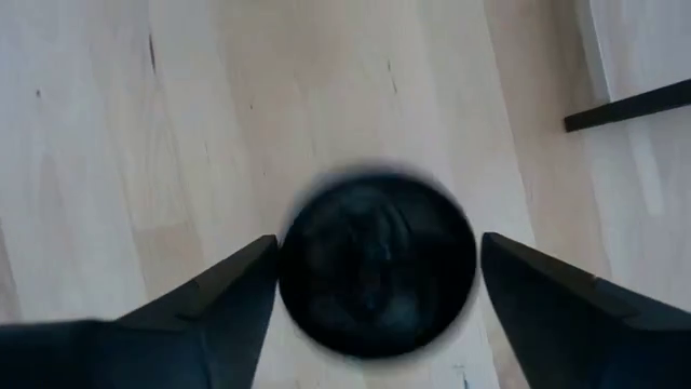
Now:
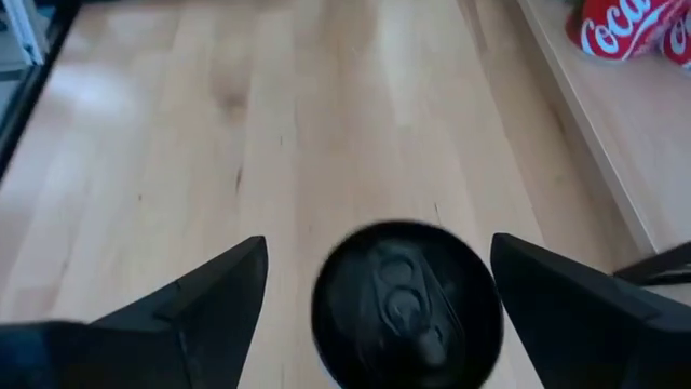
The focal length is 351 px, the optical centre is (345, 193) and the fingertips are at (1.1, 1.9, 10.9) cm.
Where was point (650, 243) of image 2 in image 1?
[607, 90]
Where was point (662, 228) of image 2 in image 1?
[623, 76]
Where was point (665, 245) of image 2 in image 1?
[622, 92]
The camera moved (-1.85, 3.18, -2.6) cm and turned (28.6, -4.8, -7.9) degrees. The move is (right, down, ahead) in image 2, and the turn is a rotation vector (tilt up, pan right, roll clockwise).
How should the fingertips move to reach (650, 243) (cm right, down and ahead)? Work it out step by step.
Match in image 1: (607, 90)
Lens distortion: small
With the camera's turn undone = (607, 90) rotated by (-28.6, 4.8, 7.9) degrees = (658, 310)
Disparity in y = 310 − 243 = 67 px
Pixels from centre = 310 − 193 = 117 px
Depth = (focal length × move down − pixels from centre × move ahead) / disparity = (351 × 3.18 − 117 × (-2.6)) / 67 = (1116.18 − (-304.2)) / 67 = 1420.38 / 67 = 21.2 cm
Right of the camera ≈ 18.7 cm
Down from the camera ≈ 3.1 cm
Offset = (right, down, depth) − fingertips = (18.7, 3.1, 21.2) − (1.1, 1.9, 10.9) = (17.6, 1.2, 10.3) cm
If I closed now, would that point be between the fingertips? no
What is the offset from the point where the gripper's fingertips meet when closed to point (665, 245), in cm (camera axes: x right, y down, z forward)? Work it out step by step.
Match in image 1: (622, 92)
Lens distortion: small
With the camera's turn undone = (622, 92) rotated by (-28.6, 4.8, 7.9) degrees = (676, 315)
Disparity in y = 315 − 245 = 70 px
Pixels from centre = 315 − 193 = 122 px
Depth = (focal length × move down − pixels from centre × move ahead) / disparity = (351 × 3.18 − 122 × (-2.6)) / 70 = (1116.18 − (-317.2)) / 70 = 1433.38 / 70 = 20.5 cm
Right of the camera ≈ 18.9 cm
Down from the camera ≈ 3.1 cm
Offset = (right, down, depth) − fingertips = (18.9, 3.1, 20.5) − (1.1, 1.9, 10.9) = (17.8, 1.2, 9.6) cm
If I closed now, would that point be between the fingertips? no
